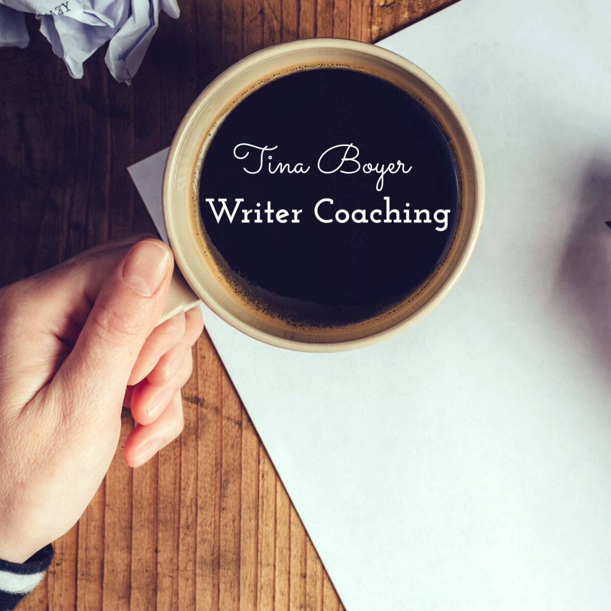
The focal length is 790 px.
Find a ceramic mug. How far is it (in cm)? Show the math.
Position in the image: (189, 194)
Opposite edges: (176, 259), (460, 113)
Size in the image = sqrt((460 - 176)**2 + (259 - 113)**2) = 319 px
Physical size ~ 9.4 cm
Distance = focal length * physical size / size in the image = 790 * 9.4 / 319 = 23.3 cm
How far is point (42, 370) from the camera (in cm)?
25.2
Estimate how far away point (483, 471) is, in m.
0.300
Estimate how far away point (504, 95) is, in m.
0.298
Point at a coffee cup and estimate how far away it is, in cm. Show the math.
Position in the image: (325, 202)
Opposite edges: (176, 262), (470, 132)
Size in the image = sqrt((470 - 176)**2 + (262 - 132)**2) = 321 px
Physical size ~ 10.0 cm
Distance = focal length * physical size / size in the image = 790 * 10.0 / 321 = 24.6 cm
